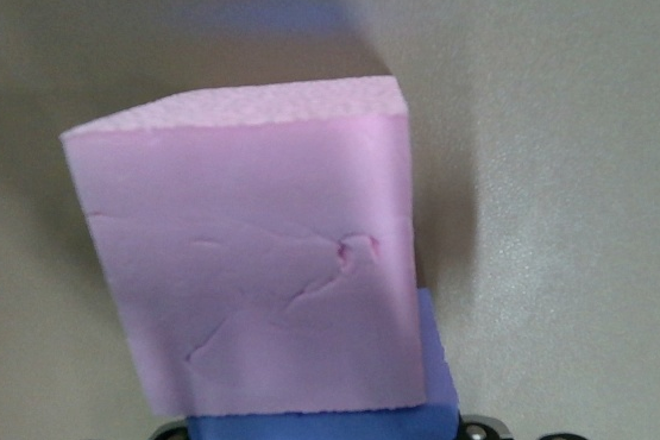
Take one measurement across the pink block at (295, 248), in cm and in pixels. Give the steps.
Real span ≈ 6.2 cm
Edges: (102, 263), (412, 240)
Span in the image = √((412 − 102)² + (263 − 240)²) = 311 px
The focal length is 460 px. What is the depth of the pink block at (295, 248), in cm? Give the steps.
Distance from the camera = focal length × real span ÷ span in the image = 460 × 6.2 ÷ 311 = 9.2 cm
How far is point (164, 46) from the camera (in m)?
0.13
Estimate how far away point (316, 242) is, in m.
0.09
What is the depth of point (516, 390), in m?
0.17
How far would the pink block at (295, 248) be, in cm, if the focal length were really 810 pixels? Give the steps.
Distance from the camera = focal length × real span ÷ span in the image = 810 × 6.2 ÷ 311 = 16.1 cm
